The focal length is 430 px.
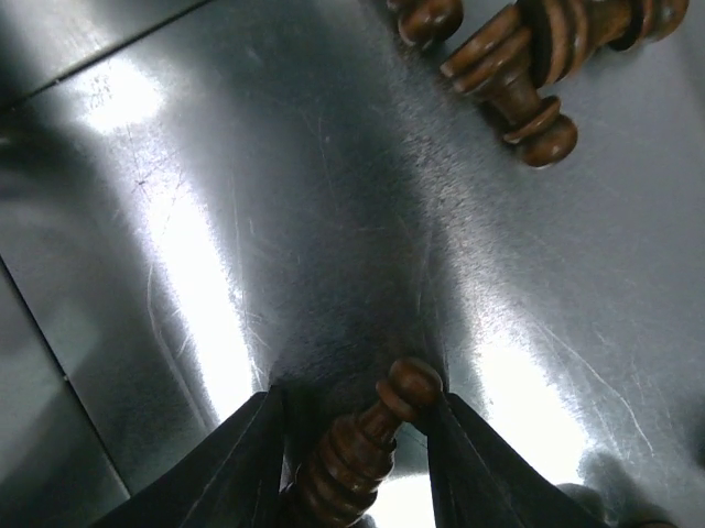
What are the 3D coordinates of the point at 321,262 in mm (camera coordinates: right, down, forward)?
(-7, -1, 94)

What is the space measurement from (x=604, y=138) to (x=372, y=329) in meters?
0.062

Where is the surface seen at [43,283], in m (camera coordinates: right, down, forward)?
(-0.070, 0.004, 0.097)

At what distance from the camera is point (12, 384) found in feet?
0.328

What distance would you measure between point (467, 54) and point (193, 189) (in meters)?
0.061

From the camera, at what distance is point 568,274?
91mm

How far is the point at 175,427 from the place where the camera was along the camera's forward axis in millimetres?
102

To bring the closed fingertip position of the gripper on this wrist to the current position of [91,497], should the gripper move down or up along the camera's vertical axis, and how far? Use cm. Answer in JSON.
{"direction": "down", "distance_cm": 2.3}

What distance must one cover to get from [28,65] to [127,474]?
3.75 inches

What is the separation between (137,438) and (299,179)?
0.240 ft

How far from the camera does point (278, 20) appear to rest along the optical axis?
8.6 centimetres

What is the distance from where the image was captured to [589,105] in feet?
0.281

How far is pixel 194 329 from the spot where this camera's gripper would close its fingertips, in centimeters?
4.2

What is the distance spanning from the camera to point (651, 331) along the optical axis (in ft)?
0.302

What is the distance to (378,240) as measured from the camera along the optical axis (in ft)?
0.304

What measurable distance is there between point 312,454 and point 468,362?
39mm

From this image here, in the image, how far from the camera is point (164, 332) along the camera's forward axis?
0.099 meters

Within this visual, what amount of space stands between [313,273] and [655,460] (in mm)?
88

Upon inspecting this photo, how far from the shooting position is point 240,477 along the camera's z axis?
6.5cm

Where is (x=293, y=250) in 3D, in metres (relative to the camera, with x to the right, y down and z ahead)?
(-0.013, -0.004, 0.094)

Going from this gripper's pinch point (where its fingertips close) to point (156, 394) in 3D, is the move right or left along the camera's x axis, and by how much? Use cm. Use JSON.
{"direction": "left", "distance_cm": 4.7}

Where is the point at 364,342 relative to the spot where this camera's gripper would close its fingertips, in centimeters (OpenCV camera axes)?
(0.2, -1.6, 0.1)
